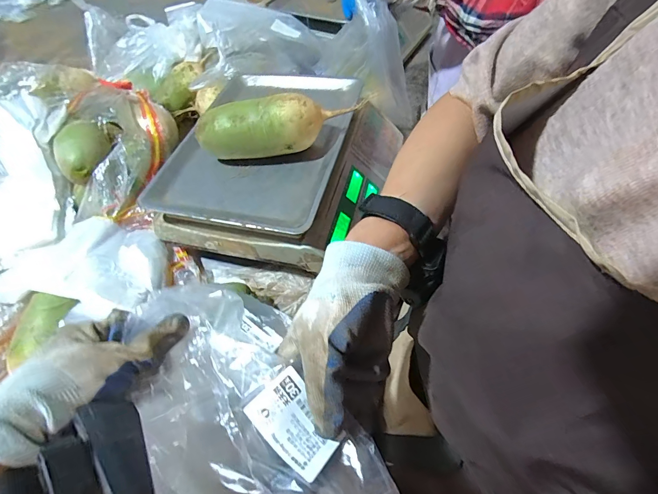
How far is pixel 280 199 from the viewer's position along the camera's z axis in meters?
0.457

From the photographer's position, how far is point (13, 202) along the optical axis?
1.870ft

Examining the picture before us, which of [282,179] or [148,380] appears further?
[282,179]

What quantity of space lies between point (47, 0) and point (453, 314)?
5.921 feet

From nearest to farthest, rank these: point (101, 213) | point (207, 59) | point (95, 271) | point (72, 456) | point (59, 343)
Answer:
point (72, 456)
point (59, 343)
point (95, 271)
point (101, 213)
point (207, 59)

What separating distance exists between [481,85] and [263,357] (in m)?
0.334

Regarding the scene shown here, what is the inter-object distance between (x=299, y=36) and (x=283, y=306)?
1.973 feet

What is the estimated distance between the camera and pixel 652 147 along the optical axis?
141 millimetres

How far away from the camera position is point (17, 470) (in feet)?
0.521

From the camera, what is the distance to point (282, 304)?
50.6cm

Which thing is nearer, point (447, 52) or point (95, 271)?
point (95, 271)

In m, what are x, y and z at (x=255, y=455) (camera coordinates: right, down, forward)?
(-0.044, 0.125, 0.204)

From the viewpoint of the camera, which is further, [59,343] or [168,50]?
[168,50]

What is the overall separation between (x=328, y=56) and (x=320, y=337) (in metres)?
0.709

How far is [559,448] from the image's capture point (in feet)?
0.451

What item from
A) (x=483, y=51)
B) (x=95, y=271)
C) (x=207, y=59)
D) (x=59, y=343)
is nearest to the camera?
(x=59, y=343)

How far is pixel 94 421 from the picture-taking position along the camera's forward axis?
180mm

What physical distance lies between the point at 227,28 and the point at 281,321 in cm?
63.7

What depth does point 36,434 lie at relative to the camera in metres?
0.175

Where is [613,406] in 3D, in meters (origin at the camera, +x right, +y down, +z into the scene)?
(0.099, 0.056, 0.119)

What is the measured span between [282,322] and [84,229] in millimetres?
382

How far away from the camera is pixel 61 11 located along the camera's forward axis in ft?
4.030

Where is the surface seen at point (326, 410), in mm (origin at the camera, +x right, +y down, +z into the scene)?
(-2, 102, 213)
